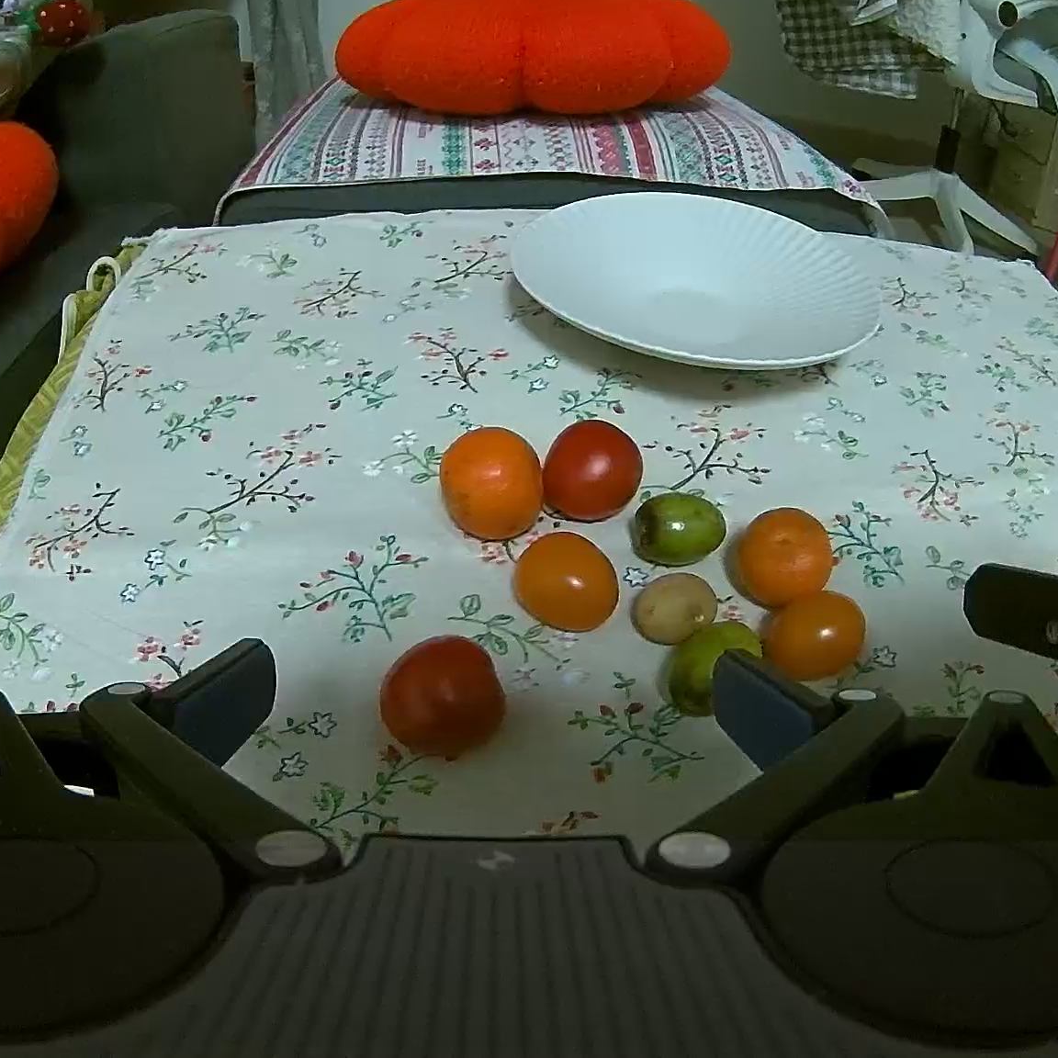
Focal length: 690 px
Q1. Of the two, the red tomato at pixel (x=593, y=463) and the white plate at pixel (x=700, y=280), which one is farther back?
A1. The white plate

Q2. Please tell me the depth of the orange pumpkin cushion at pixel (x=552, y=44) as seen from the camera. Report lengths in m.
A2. About 0.442m

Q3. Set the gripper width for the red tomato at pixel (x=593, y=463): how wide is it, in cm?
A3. About 3.9cm

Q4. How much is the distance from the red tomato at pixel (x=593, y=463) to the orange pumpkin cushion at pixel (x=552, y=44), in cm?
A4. About 37.6cm

